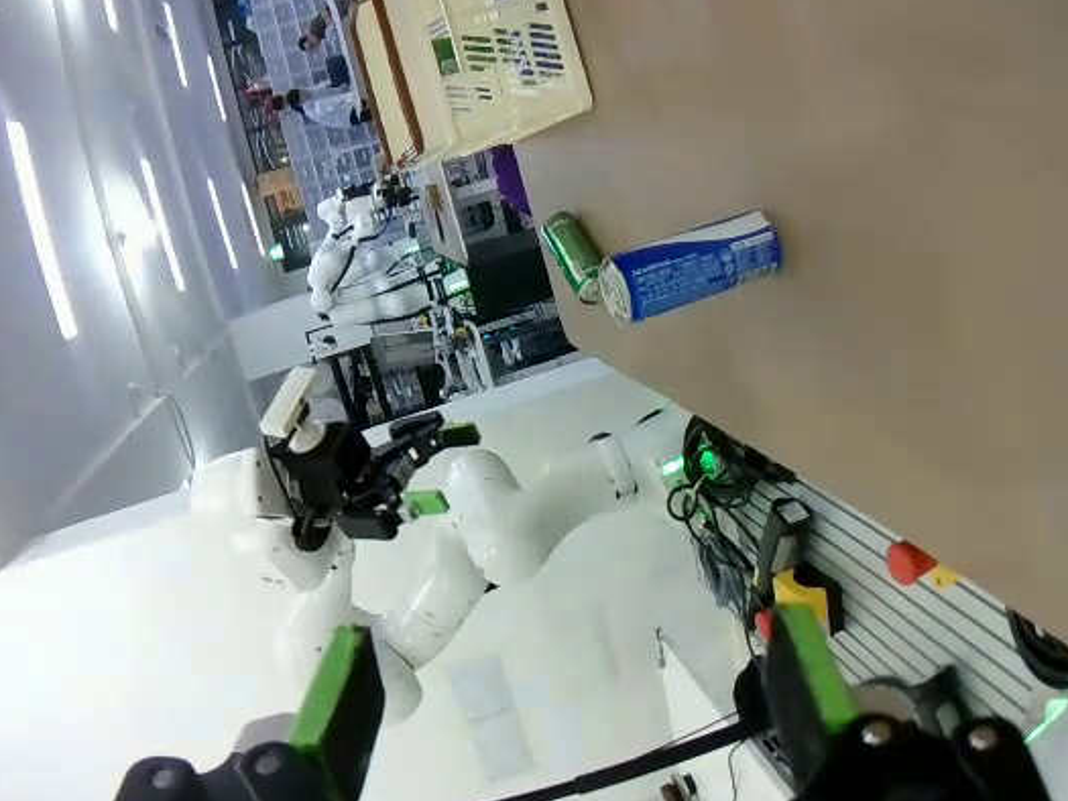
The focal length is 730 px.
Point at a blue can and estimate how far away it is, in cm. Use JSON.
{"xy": [654, 279], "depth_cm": 50.9}
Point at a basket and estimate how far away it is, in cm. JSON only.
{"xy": [464, 41], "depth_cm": 72.0}
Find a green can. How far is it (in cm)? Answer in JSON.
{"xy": [564, 234], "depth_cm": 93.5}
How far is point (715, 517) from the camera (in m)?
1.007
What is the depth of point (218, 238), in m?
5.995
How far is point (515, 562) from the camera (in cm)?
99.2
